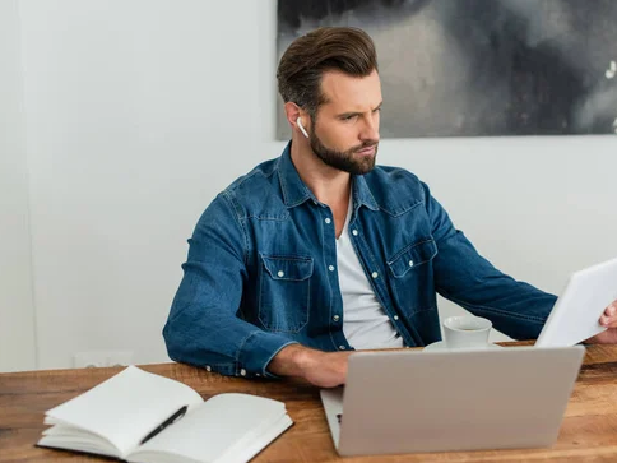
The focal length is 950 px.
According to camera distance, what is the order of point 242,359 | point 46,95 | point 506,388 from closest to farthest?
1. point 506,388
2. point 242,359
3. point 46,95

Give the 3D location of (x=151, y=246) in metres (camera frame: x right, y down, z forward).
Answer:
(-0.45, 0.04, 2.70)

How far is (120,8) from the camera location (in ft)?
8.34

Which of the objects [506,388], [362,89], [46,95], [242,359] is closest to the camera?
[506,388]

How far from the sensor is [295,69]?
2.02 meters

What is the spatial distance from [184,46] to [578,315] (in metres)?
1.45

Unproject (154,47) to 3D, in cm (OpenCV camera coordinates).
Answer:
(-42, -50, 257)

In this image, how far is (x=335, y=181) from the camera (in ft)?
6.79

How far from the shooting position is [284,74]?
2056 mm

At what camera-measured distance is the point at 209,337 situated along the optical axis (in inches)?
64.0

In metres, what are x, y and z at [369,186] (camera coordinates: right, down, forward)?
(0.14, -0.10, 2.11)

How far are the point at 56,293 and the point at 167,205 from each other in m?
0.40

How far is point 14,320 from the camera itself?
104 inches

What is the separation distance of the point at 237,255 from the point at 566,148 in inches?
51.9

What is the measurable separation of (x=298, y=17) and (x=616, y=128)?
101 cm

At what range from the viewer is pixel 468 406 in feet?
4.25

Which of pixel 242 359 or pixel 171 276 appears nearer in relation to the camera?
pixel 242 359

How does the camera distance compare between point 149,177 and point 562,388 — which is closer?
point 562,388

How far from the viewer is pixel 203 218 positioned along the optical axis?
6.31 ft

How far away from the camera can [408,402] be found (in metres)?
1.27

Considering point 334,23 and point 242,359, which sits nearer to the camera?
point 242,359

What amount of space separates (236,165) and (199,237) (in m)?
0.82

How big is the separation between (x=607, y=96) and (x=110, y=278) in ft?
5.07
